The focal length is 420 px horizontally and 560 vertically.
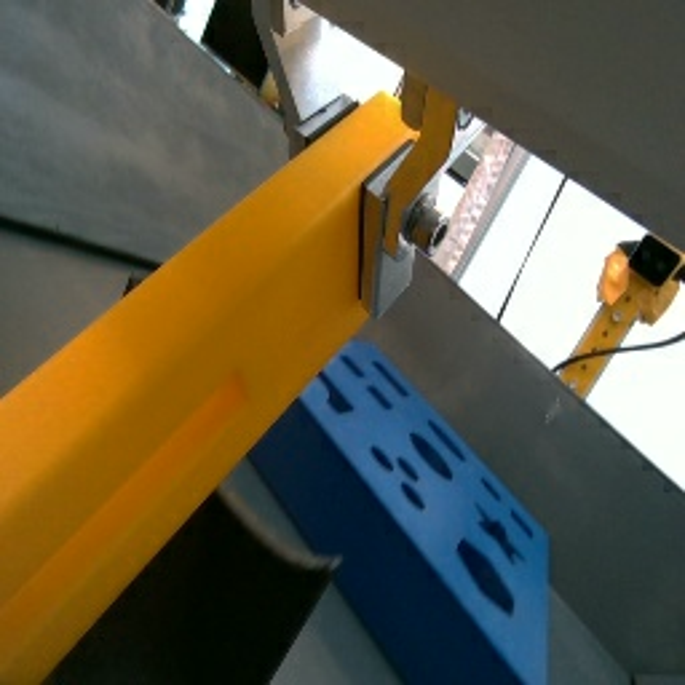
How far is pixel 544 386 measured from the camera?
501mm

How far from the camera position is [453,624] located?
0.701 ft

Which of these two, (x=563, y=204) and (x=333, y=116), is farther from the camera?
(x=563, y=204)

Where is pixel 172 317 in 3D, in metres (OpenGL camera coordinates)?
(-0.038, 0.004, -0.097)

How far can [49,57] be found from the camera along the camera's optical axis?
0.314 m

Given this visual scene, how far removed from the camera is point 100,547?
0.334ft

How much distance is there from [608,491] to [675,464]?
25.1 cm

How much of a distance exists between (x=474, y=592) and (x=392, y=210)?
0.183m

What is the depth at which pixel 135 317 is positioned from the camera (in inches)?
3.82

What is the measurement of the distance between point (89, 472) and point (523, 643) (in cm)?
22.8

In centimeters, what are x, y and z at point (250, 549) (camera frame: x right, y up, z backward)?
(-2.8, -5.1, -13.6)

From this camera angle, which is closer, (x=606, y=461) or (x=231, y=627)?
(x=231, y=627)

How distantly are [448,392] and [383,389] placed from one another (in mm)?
176

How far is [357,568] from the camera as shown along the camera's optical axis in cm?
23.9

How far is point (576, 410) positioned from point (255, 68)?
2895 millimetres

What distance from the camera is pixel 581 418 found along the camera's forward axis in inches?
18.92

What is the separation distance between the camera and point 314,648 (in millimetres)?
203

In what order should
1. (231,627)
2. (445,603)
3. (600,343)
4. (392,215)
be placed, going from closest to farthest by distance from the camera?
1. (392,215)
2. (231,627)
3. (445,603)
4. (600,343)

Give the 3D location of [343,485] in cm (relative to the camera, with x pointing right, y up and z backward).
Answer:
(0.5, -6.3, -24.4)

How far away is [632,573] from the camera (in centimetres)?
43.6

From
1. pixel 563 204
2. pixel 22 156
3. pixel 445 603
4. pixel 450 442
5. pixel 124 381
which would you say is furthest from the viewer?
pixel 563 204
